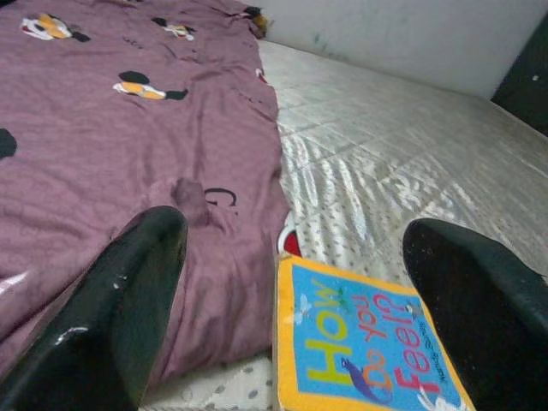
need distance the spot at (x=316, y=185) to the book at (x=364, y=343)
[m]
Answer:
0.280 m.
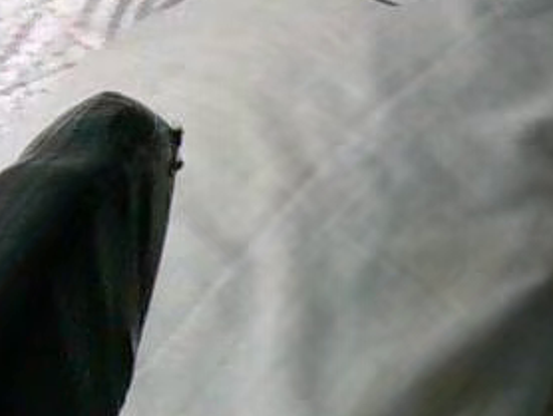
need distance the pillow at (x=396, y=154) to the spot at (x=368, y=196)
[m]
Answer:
0.025 m.
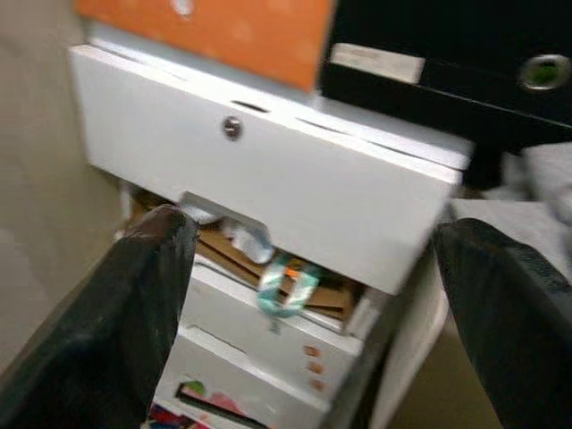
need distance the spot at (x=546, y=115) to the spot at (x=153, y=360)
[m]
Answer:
0.312 m.
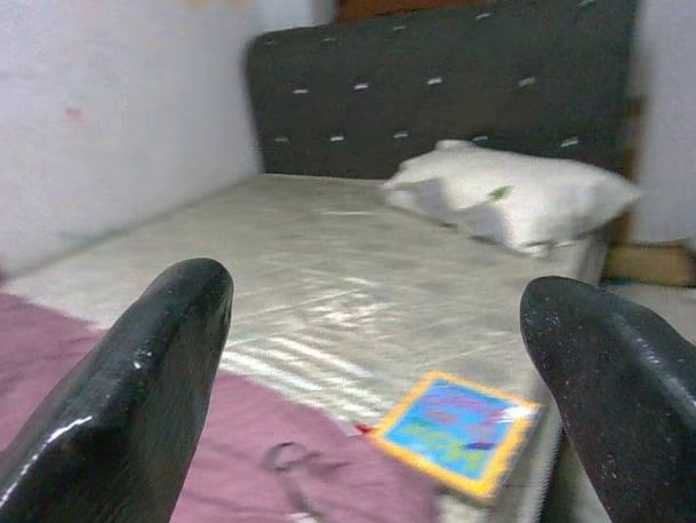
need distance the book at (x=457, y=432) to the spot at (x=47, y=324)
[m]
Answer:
0.823 m.
